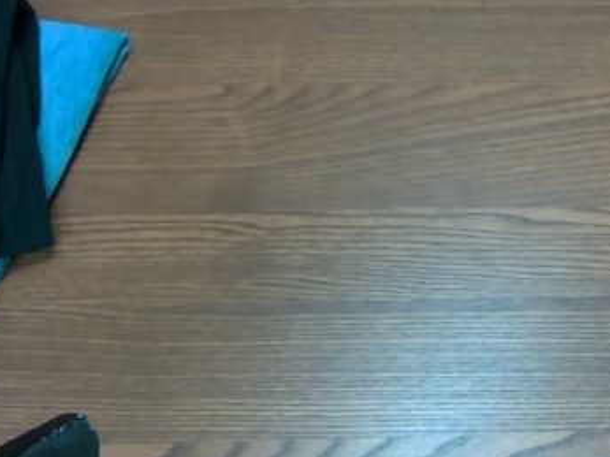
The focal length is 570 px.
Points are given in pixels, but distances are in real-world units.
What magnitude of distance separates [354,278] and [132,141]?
208 mm

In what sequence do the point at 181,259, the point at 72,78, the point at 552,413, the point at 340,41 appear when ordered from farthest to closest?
the point at 340,41
the point at 72,78
the point at 181,259
the point at 552,413

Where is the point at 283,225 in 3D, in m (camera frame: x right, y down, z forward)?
(-0.014, -0.002, 0.423)

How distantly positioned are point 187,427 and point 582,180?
0.34 m

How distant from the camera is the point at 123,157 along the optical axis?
46.1 centimetres

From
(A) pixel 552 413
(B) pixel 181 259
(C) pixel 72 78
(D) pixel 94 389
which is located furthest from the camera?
(C) pixel 72 78

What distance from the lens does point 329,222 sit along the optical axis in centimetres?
42.2

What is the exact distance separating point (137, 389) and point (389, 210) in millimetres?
211

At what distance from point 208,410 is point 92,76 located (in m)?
0.27

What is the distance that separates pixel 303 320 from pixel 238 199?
107mm

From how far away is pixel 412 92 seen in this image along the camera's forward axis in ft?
1.55

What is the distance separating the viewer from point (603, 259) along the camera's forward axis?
39.2cm

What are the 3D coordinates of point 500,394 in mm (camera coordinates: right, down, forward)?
(127, 108, 356)

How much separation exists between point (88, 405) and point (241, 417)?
9.8cm

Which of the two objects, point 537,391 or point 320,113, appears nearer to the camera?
point 537,391

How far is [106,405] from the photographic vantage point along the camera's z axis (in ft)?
1.23

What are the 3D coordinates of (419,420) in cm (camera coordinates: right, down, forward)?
(7.3, 12.2, 35.3)

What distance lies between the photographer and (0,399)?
1.252 feet

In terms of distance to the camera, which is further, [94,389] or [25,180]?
[25,180]

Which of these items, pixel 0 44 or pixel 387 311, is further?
pixel 0 44

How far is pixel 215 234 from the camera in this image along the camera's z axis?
1.392 ft

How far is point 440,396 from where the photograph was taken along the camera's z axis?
35.9 centimetres

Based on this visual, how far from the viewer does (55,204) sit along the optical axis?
0.45 metres
